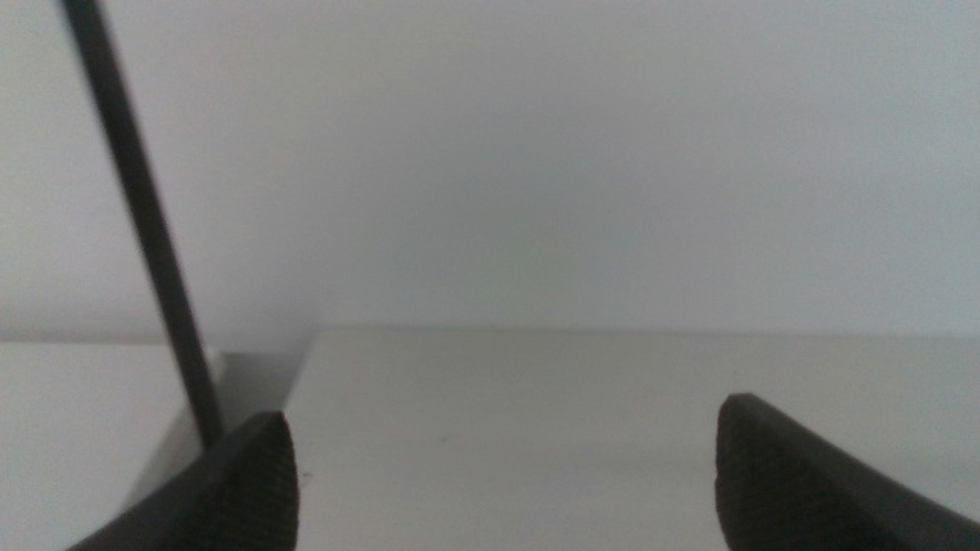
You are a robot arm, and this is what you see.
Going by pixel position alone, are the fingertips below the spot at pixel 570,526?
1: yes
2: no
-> 2: no
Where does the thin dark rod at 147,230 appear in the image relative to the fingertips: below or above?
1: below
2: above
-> 2: above
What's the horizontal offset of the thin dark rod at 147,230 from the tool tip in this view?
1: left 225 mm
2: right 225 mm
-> 1: left 225 mm
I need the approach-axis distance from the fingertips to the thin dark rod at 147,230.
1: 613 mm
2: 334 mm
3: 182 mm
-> 2: 334 mm
